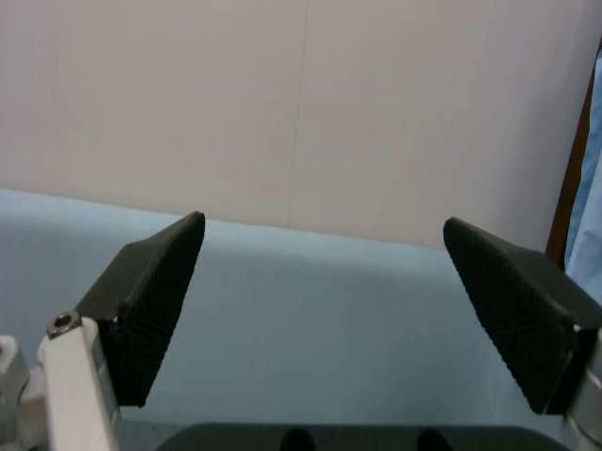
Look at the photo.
distance camera the spot at pixel [88, 48]
Report lengths in mm.
672 mm
distance camera the spot at pixel [326, 158]
Report lengths in mm.
777 mm
distance camera the spot at pixel [178, 98]
Report lengths in mm.
711 mm
distance camera the spot at pixel [335, 208]
Report lengths in mm.
792 mm
